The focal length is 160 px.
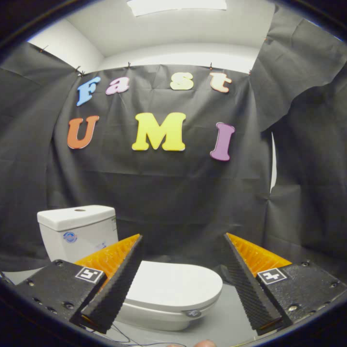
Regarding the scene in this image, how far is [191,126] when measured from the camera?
3.698ft

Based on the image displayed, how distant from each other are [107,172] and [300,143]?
4.423 ft

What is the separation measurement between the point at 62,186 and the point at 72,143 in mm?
453

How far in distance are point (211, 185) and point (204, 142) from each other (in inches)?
14.95

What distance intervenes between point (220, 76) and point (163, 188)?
1.28 meters

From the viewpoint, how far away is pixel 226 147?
3.637 feet

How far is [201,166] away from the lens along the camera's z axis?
1.14 metres

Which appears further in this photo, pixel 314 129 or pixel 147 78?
pixel 147 78

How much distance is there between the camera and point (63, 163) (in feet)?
3.65

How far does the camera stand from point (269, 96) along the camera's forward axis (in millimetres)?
845

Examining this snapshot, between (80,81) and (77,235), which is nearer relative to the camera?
(77,235)

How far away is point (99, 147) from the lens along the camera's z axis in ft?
3.79

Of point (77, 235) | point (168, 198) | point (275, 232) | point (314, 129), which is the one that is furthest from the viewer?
point (168, 198)

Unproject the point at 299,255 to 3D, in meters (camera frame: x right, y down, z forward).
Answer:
(0.703, 0.544, 0.530)

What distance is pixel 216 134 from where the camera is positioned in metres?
1.12

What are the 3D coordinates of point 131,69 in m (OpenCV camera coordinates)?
(-0.470, -1.249, 1.215)

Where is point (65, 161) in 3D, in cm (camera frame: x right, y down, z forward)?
(-96.4, -12.8, 112.3)

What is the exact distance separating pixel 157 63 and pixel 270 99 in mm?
1171

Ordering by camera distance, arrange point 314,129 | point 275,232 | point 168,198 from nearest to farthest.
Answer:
point 314,129 → point 275,232 → point 168,198

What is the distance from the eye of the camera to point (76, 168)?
1145 mm

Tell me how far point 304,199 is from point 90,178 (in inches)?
59.90

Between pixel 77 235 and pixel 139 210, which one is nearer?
pixel 77 235

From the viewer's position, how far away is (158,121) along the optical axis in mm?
1141
